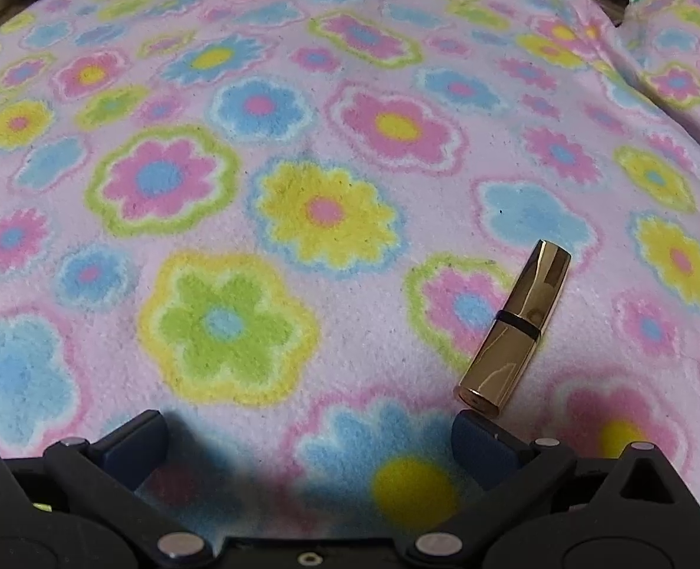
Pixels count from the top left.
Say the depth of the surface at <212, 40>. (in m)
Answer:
0.262 m
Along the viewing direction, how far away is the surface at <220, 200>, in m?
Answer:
0.184 m
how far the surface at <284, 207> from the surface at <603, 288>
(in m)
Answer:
0.145 m
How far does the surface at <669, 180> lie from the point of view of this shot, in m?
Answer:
0.221 m
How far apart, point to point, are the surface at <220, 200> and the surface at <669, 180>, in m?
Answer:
0.265 m
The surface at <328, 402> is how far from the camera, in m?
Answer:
0.145 m
